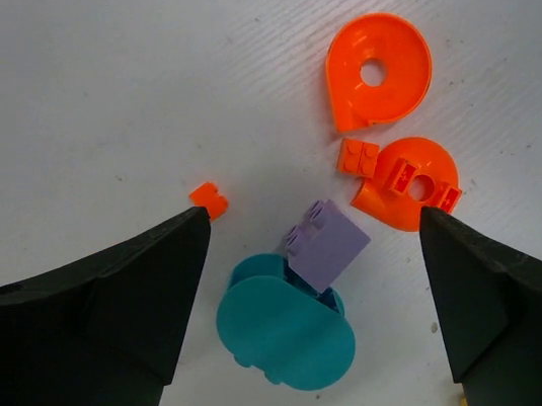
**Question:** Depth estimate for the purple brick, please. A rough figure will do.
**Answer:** 16 centimetres

